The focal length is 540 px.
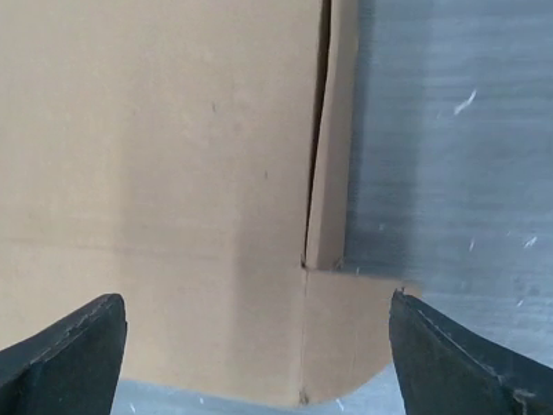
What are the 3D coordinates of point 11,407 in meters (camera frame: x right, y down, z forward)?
(-0.041, 0.031, 0.081)

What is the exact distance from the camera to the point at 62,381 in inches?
3.98

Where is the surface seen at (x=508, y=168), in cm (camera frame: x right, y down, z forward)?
(10.8, -1.8, 25.6)

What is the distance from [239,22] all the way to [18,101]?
0.384 feet

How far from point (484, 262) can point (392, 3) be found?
0.442 feet

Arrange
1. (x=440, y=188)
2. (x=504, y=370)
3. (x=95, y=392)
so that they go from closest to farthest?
(x=504, y=370), (x=95, y=392), (x=440, y=188)

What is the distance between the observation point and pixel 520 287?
252mm

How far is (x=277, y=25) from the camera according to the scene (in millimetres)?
224

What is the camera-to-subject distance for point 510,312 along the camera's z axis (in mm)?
252

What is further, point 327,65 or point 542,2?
point 542,2

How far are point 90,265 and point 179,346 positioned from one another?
0.057m

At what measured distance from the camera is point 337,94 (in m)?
0.229

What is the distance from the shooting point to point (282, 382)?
21.5cm

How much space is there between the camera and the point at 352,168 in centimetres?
27.7

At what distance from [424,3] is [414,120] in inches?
2.26

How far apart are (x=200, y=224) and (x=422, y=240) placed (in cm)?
11.0

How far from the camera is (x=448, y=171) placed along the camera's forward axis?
264 mm

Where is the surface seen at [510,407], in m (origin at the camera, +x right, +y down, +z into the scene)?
(0.033, 0.028, 0.076)

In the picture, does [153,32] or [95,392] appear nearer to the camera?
[95,392]

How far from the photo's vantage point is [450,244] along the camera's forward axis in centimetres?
26.1

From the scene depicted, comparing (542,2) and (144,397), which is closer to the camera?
(542,2)

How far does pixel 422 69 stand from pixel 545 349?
144 mm

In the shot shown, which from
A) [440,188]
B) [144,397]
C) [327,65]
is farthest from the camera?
[144,397]
